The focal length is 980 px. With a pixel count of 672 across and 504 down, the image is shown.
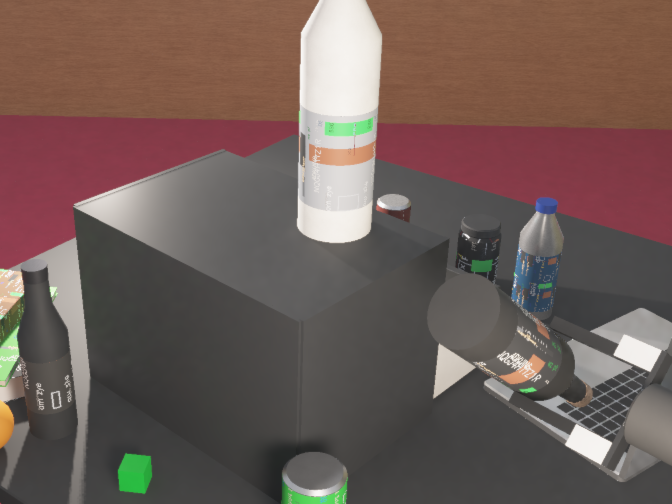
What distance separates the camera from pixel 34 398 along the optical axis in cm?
117.4

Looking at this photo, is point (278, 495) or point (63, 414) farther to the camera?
point (63, 414)

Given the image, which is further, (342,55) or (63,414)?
(63,414)

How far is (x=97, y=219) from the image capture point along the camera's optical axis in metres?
1.174

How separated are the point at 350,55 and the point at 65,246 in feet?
2.603

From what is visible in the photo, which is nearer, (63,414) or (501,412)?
(63,414)

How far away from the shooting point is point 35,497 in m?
1.113

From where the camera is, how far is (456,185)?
191.9cm

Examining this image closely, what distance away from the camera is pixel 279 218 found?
119.2cm

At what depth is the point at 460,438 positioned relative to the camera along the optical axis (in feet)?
4.066

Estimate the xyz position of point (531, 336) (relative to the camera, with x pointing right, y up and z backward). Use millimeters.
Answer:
(190, -82, -965)

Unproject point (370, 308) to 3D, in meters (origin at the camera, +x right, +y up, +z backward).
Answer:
(0.038, -0.062, -1.078)

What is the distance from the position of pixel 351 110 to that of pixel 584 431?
41.0 cm

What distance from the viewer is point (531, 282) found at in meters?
1.464

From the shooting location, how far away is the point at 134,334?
1208 millimetres

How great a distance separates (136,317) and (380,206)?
0.480m

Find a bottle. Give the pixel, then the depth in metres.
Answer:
(45,358), 1.146 metres

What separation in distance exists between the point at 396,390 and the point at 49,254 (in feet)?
2.349

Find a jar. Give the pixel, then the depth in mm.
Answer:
[479, 245], 1509 mm
